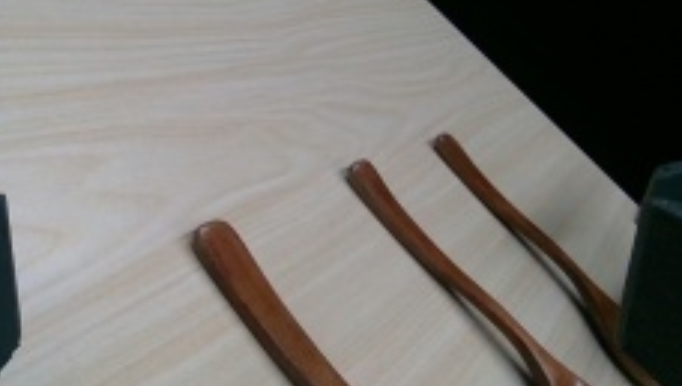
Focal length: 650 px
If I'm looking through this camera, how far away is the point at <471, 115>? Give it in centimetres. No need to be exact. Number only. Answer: 44
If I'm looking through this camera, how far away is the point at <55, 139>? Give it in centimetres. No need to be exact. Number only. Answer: 20
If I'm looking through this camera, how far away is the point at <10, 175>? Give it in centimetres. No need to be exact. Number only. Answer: 18
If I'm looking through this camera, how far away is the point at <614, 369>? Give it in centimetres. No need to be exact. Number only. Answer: 33
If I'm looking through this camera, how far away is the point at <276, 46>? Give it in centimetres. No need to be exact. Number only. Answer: 34
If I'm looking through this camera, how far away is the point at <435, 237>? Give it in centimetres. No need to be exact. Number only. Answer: 30
